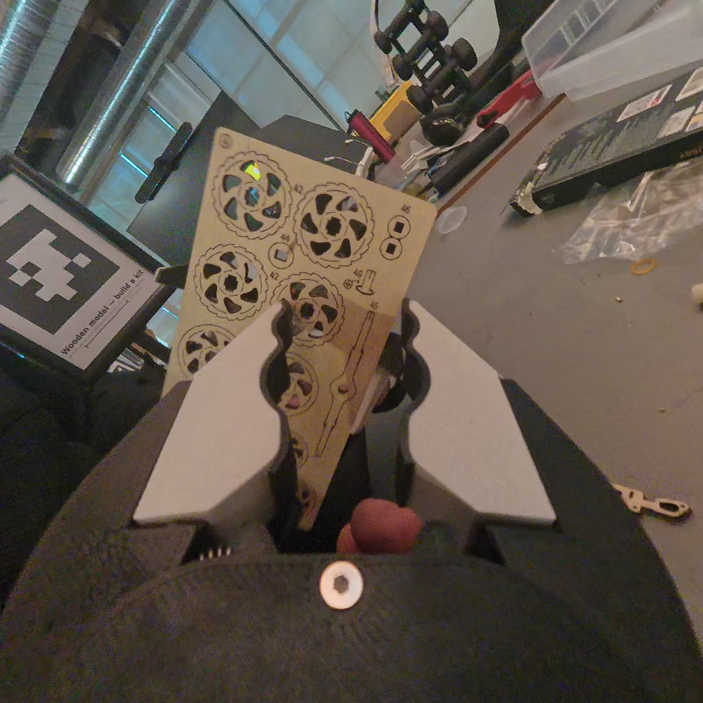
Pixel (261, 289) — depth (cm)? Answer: 14.8cm
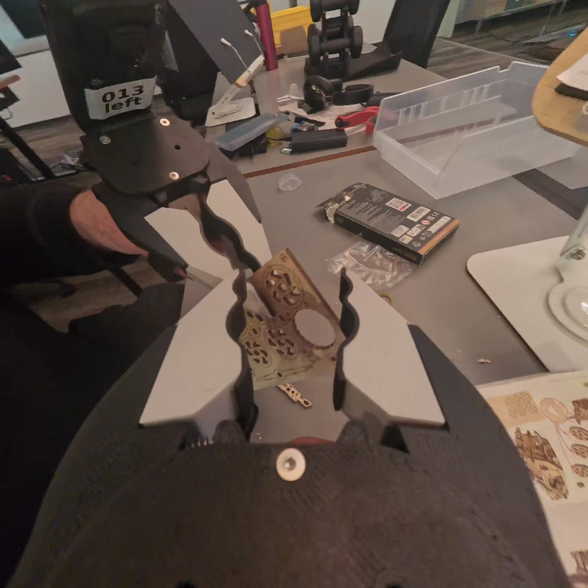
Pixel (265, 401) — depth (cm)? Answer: 25.9cm
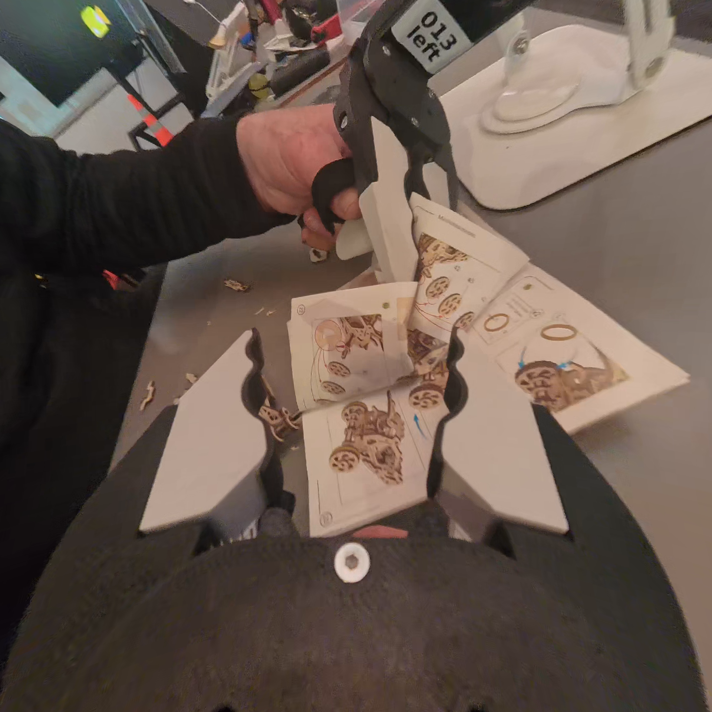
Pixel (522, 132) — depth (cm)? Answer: 25.2cm
